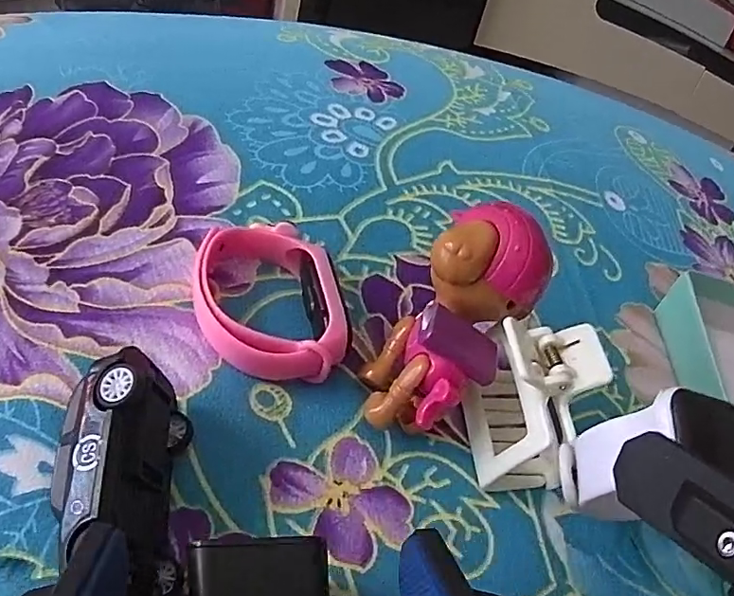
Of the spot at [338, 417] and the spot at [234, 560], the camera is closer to the spot at [234, 560].
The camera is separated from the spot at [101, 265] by 19.8cm.
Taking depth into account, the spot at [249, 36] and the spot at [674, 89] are 141.5cm apart.
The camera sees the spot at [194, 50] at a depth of 31.2cm.
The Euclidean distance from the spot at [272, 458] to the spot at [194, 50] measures 25.4cm.
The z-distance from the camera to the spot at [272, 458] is 16.7cm.
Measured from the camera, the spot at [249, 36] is 33.3cm away.
